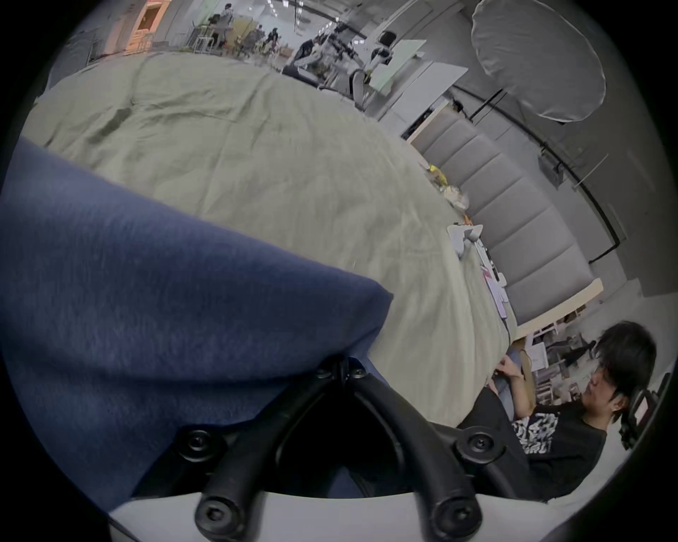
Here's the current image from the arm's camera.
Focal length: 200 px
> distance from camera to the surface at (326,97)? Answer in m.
Maybe 0.541 metres.
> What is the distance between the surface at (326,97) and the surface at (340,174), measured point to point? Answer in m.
0.594 metres or so.
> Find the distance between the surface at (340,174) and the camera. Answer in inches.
Its depth is about 9.0 inches.
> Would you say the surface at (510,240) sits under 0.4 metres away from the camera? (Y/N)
N
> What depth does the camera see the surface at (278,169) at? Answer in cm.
Maybe 16.6 centimetres.
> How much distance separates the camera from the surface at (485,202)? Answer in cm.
I'd estimate 64.7 centimetres.
